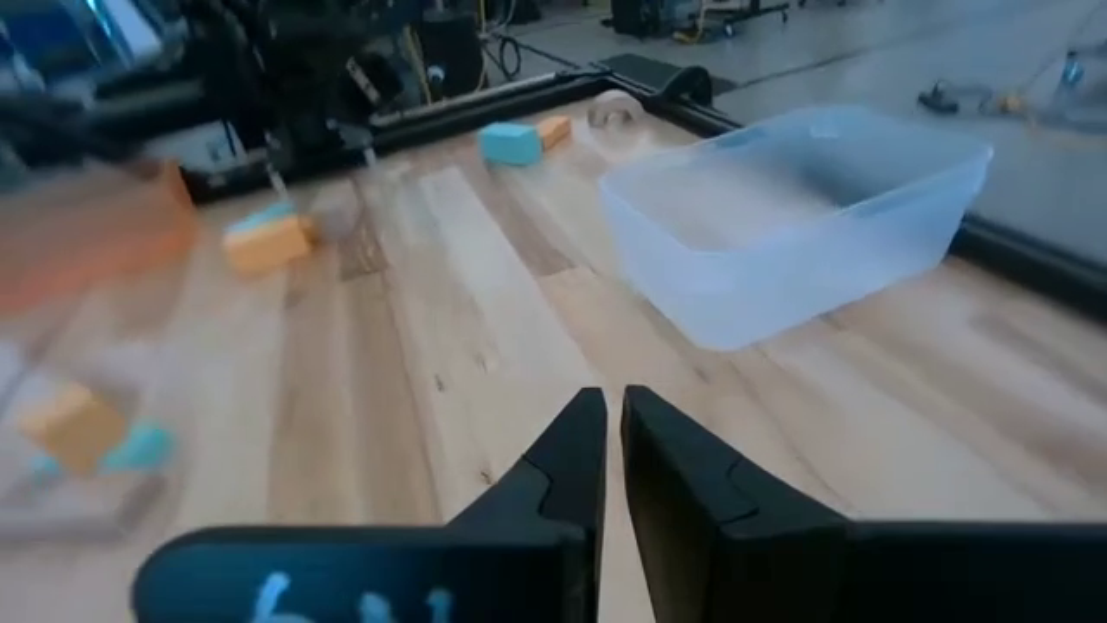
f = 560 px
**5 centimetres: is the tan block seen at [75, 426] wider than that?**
nope

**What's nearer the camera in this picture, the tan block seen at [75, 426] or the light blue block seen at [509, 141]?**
In this photo, of the tan block seen at [75, 426] and the light blue block seen at [509, 141], the one closer to the camera is the tan block.

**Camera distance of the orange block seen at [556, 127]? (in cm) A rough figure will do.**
The distance between the lens and the orange block seen at [556, 127] is 61 centimetres.

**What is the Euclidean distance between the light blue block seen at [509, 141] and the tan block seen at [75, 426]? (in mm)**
The direct distance between the light blue block seen at [509, 141] and the tan block seen at [75, 426] works out to 415 millimetres.

